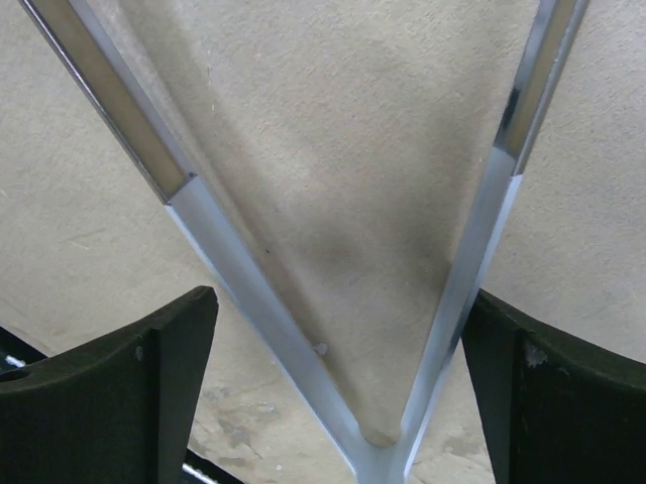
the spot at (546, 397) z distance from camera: 8 cm.
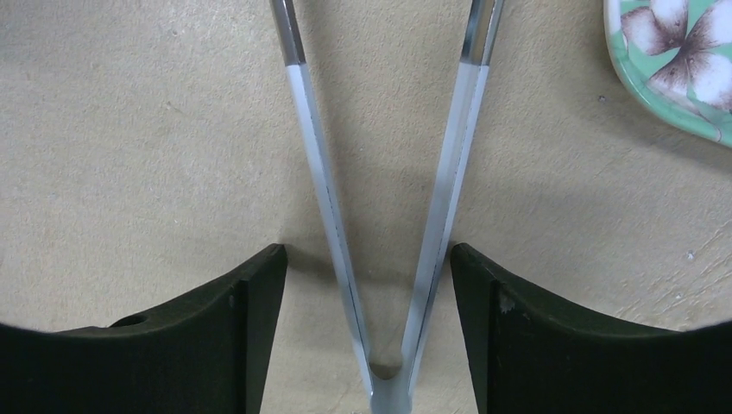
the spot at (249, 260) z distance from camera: 12 cm.
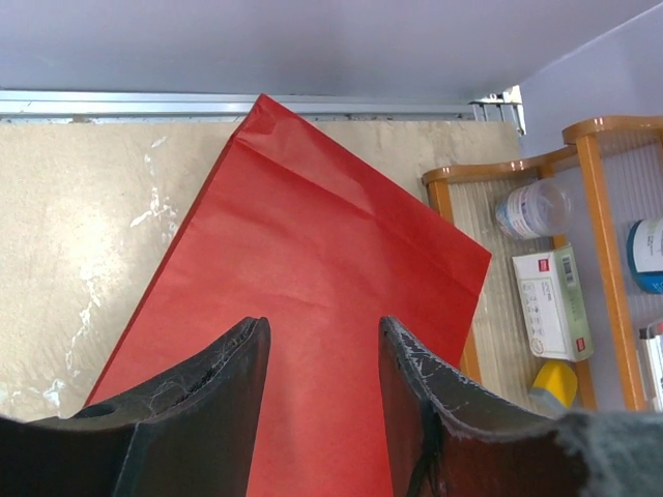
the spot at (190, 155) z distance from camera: 37 cm.
